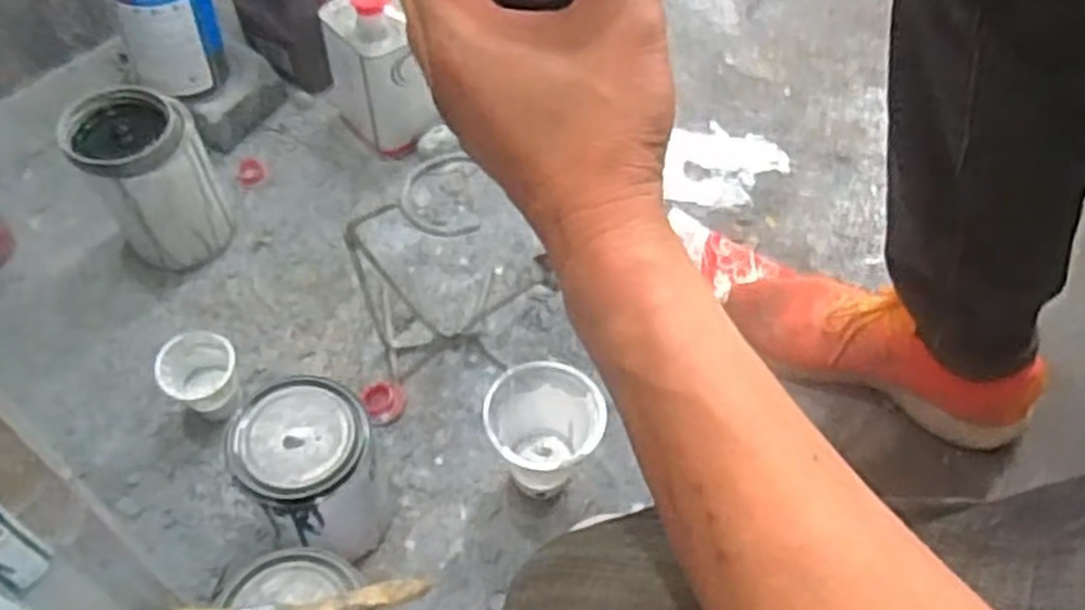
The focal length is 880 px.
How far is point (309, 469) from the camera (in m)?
0.648
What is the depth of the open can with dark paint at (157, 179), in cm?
84.7
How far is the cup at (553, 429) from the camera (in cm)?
72.6
